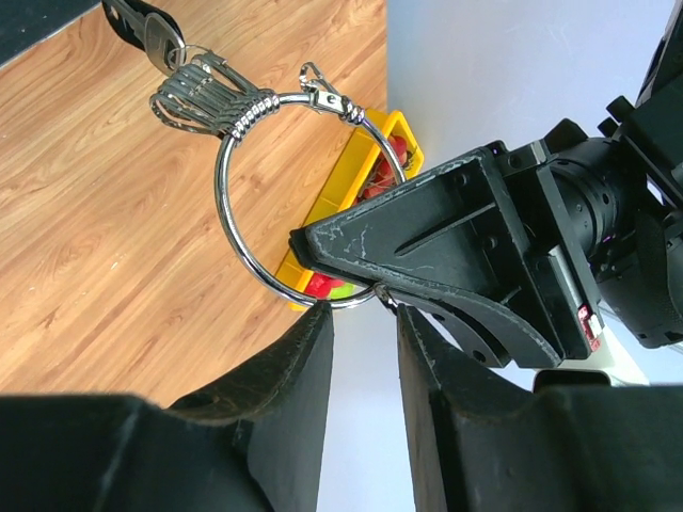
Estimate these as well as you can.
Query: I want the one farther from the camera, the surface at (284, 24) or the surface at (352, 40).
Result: The surface at (352, 40) is further away.
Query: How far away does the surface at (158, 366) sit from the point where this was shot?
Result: The camera is 0.634 meters from the surface at (158, 366).
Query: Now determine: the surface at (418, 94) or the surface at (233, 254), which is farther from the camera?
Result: Farther: the surface at (418, 94)
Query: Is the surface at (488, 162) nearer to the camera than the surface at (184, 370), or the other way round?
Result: It's the surface at (488, 162).
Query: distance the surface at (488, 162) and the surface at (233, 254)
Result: The distance is about 0.516 meters.
